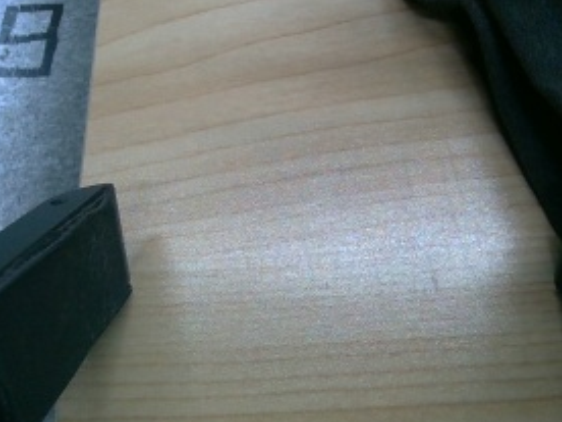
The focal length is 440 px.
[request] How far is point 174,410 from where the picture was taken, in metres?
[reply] 0.091 m.
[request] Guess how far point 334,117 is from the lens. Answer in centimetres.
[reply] 11.4 cm.
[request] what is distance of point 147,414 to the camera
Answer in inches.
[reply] 3.6 in.
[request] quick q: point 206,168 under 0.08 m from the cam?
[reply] No.
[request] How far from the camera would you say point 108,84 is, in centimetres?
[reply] 12.2 cm.
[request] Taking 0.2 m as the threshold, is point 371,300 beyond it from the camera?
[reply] No.
